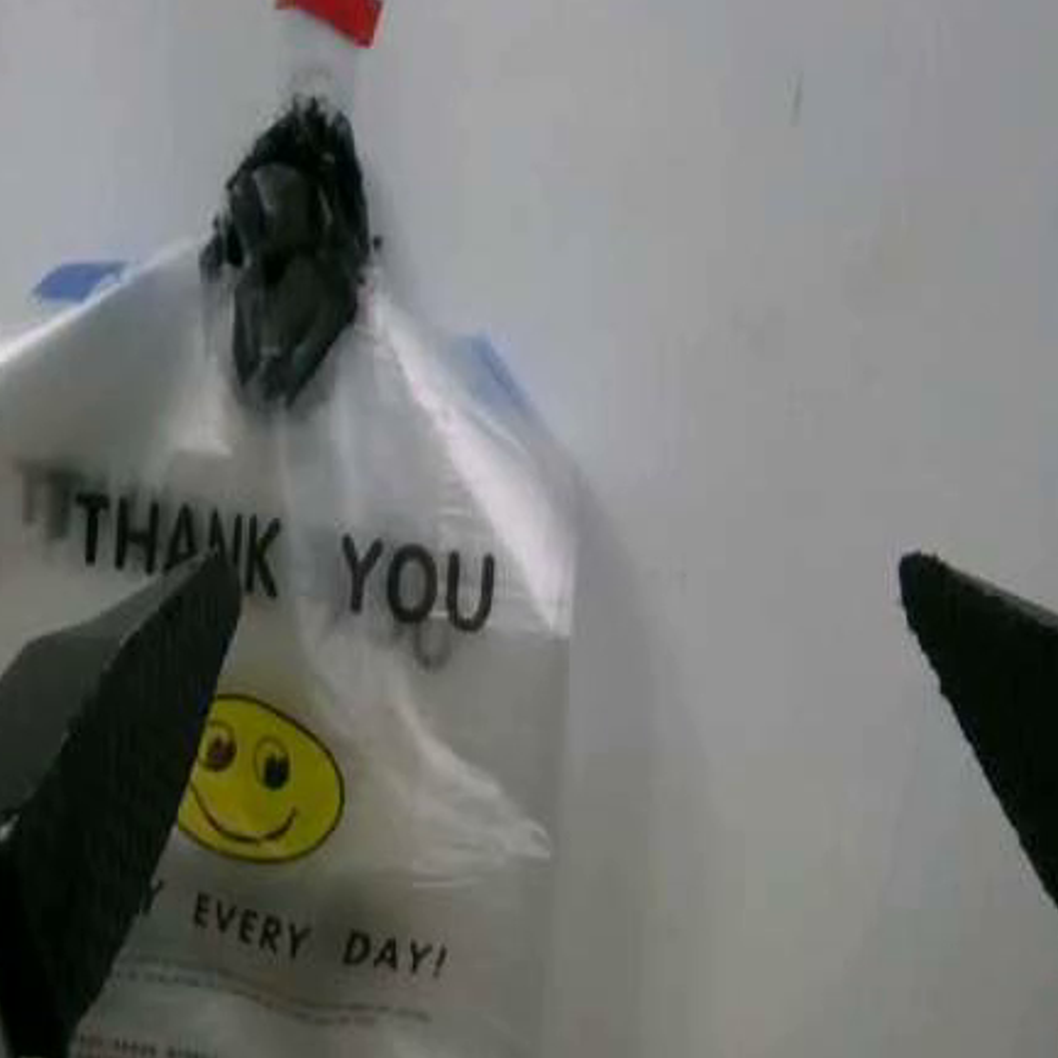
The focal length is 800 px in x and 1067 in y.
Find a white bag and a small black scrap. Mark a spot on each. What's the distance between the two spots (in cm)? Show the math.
White bag: at (340, 924), depth ~ 41.2 cm
Small black scrap: at (291, 233), depth ~ 40.1 cm
Gap across the image ~ 26.7 cm
Depth gap = 41.2 - 40.1 = 1.1 cm
Straight-line distance = sqrt(gap across the image**2 + depth gap**2) = sqrt(26.7**2 + 1.1**2) = 26.7 cm
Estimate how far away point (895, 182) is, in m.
0.43
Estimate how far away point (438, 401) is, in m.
0.41
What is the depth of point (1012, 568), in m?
0.44
